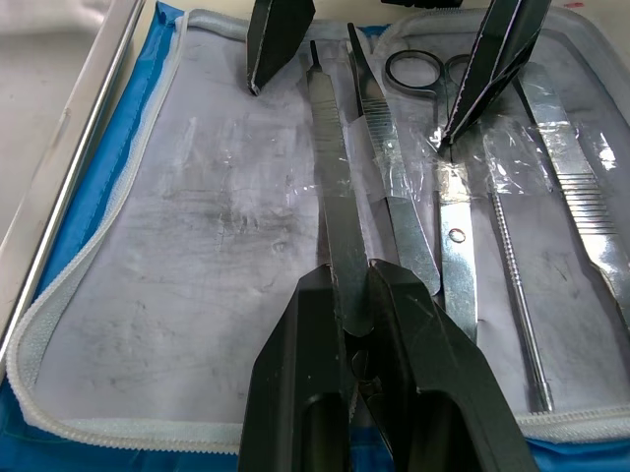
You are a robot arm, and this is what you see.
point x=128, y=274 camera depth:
10.4 centimeters.
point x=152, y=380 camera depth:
8.9 centimeters.
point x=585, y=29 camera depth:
15.8 centimeters.
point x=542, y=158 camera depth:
11.8 centimeters.
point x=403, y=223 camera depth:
10.8 centimeters.
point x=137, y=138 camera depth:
13.3 centimeters.
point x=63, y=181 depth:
12.1 centimeters.
